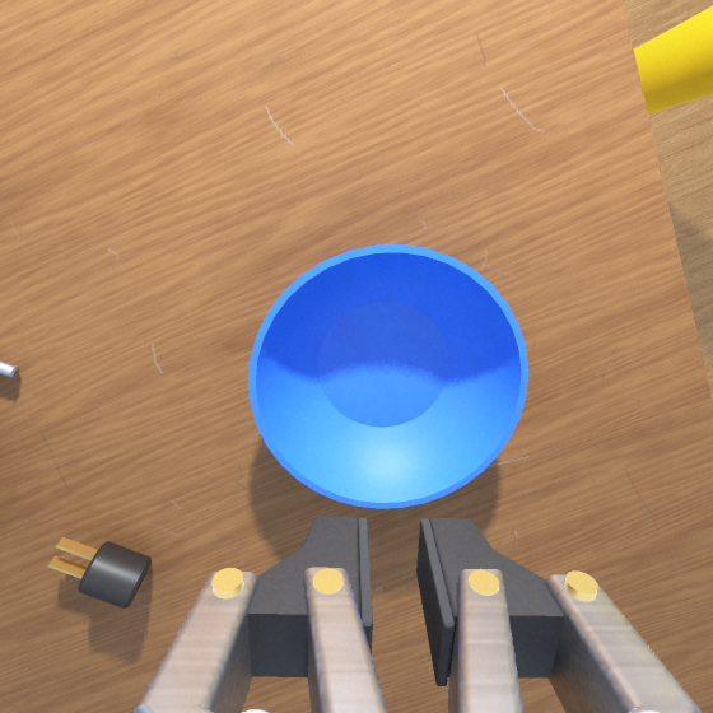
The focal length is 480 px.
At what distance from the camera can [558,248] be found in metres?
0.22

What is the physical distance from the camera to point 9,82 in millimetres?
194

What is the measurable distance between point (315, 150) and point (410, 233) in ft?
0.18

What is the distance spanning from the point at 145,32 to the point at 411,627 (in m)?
0.32

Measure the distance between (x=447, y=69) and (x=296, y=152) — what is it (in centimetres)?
7.0

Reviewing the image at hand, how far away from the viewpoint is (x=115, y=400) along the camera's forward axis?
0.23m

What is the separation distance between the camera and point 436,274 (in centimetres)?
20.0

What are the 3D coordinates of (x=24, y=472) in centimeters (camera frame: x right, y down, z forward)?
(-16.7, 5.9, 24.4)

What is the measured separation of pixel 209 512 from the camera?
25.4 cm

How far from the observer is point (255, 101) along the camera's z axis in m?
0.20

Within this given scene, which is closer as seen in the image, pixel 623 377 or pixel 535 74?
pixel 535 74

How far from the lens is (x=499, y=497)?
0.842 ft

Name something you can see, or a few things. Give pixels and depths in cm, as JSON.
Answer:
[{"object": "bowl", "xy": [388, 376], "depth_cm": 23.1}, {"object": "plug", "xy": [105, 571], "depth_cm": 23.6}]

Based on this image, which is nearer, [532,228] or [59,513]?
[532,228]

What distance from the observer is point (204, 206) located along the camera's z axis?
0.21 metres

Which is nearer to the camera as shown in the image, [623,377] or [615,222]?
[615,222]

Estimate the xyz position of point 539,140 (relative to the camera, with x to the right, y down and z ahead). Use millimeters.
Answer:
(78, -92, 206)

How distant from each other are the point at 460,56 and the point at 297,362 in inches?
5.68
